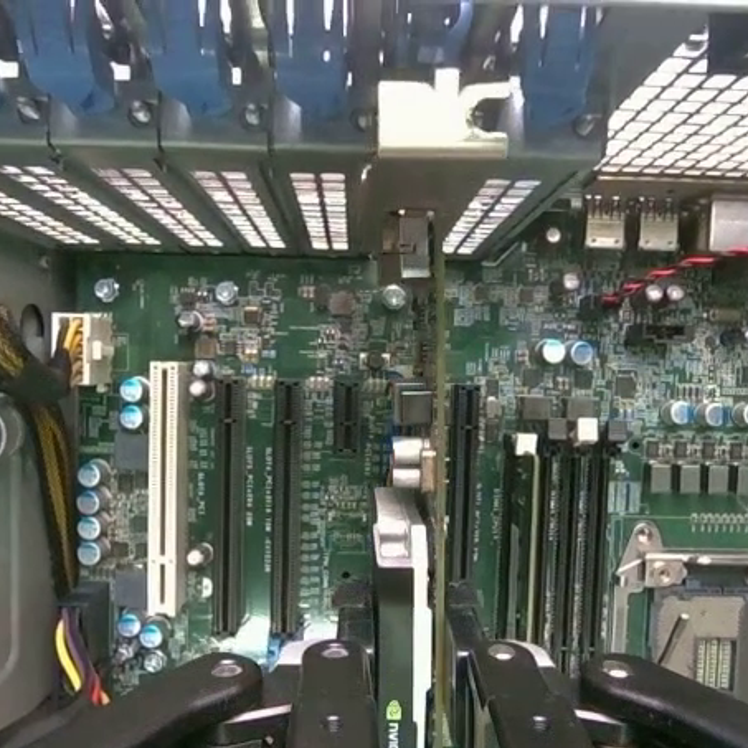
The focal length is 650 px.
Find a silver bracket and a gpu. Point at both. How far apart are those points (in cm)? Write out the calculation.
Silver bracket: at (423, 134), depth ≈ 11.7 cm
Gpu: at (402, 570), depth ≈ 13.3 cm
Difference in the image plane ≈ 8.3 cm
Depth difference = 13.3 − 11.7 = 1.6 cm
Total distance = √(difference in the image plane² + depth difference²) = √(8.3² + 1.6²) = 8.5 cm
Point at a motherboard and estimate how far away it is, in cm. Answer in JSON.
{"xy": [322, 331], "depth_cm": 22.8}
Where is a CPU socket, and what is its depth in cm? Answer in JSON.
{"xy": [709, 596], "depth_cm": 23.2}
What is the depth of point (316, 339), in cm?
22.8
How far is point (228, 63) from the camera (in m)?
0.11
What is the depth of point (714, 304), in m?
0.23
